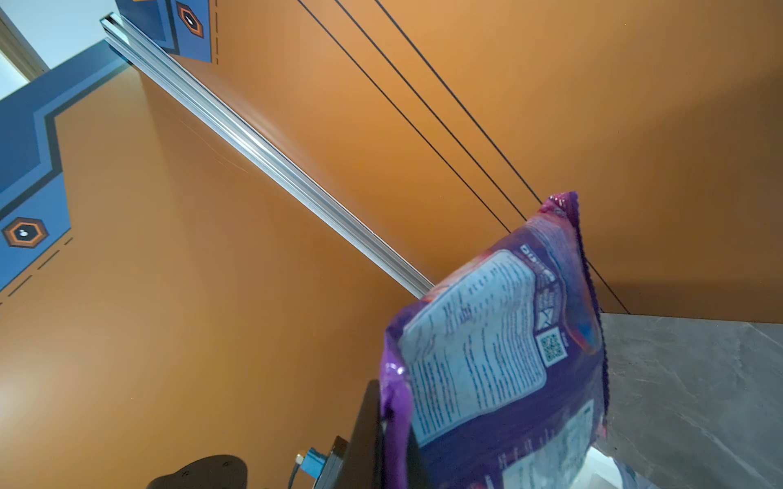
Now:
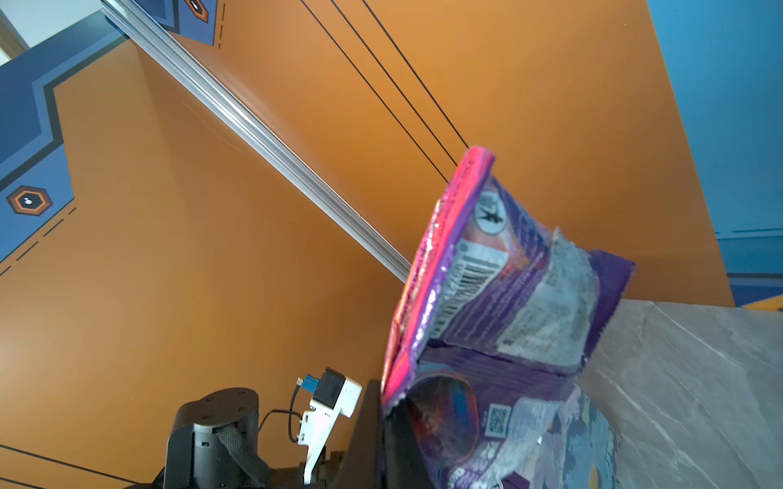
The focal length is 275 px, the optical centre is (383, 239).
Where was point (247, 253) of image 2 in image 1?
[254, 279]
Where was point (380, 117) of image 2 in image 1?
[390, 120]
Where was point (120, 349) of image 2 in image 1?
[115, 391]
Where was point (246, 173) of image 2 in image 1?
[252, 194]
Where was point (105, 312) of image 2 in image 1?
[99, 350]
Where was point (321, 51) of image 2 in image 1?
[320, 50]
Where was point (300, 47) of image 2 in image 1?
[298, 49]
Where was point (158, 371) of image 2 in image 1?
[156, 415]
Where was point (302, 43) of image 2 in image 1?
[300, 45]
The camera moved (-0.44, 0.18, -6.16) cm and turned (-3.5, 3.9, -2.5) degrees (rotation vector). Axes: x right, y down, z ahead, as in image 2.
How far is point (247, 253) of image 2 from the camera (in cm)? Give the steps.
Match in image 1: (254, 279)
Lens distortion: small
With the camera's turn undone = (254, 279) rotated by (3.5, -3.9, 2.5) degrees = (230, 257)
Parallax in x = 230 - 247 = -17 px
Pixels from centre = 230 - 383 = -153 px
Depth = (focal length * move right - pixels from centre * move ahead) / parallax = (275 * (-0.44) - (-153) * (-6.16)) / (-17) = (-121 - 942.48) / (-17) = -1063.48 / (-17) = 62.6 cm
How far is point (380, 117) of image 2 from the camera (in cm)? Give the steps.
Match in image 1: (390, 120)
Lens distortion: small, but non-square pixels can throw off triangulation
Estimated depth ≈ 43.5 cm
